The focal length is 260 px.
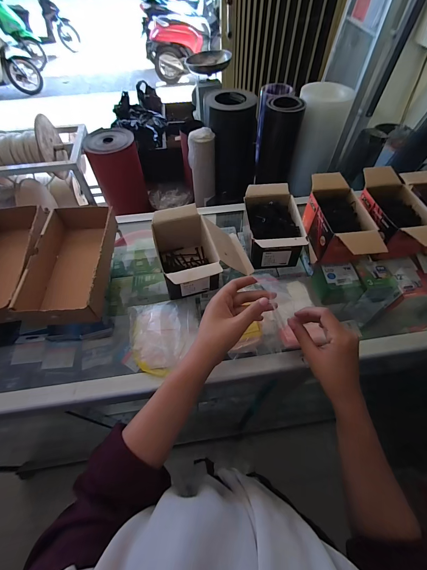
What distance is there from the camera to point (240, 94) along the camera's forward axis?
1.173 m

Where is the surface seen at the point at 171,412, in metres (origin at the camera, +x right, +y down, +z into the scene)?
(-0.050, 0.150, 0.306)

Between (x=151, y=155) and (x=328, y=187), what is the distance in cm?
129.4

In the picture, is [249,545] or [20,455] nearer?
[249,545]

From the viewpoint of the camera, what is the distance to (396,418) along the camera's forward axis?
1277 mm

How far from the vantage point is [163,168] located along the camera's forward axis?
1.582 meters

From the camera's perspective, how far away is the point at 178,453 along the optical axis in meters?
1.167

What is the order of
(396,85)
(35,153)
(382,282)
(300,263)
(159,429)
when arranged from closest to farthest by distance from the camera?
(159,429)
(382,282)
(300,263)
(35,153)
(396,85)

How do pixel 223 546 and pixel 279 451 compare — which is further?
pixel 279 451

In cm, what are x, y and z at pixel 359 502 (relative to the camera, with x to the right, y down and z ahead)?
(17.7, 26.3, 31.3)

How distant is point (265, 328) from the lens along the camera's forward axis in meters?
0.418

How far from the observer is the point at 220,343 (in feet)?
1.002

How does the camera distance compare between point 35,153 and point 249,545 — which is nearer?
point 249,545

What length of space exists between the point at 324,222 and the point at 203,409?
0.631m

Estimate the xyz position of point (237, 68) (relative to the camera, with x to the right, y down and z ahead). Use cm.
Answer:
(17.1, -157.3, 187.9)

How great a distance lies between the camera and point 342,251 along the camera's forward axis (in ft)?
1.512

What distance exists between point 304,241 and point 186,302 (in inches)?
8.67

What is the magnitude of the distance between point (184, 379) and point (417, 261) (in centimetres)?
51.5

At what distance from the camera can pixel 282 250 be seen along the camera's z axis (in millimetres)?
458

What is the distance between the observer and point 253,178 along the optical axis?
146.9 centimetres

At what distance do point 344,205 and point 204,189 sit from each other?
930mm

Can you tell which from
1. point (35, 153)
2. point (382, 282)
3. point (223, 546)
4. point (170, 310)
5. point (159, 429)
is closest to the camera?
point (223, 546)

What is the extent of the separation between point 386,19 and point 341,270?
1.460 metres
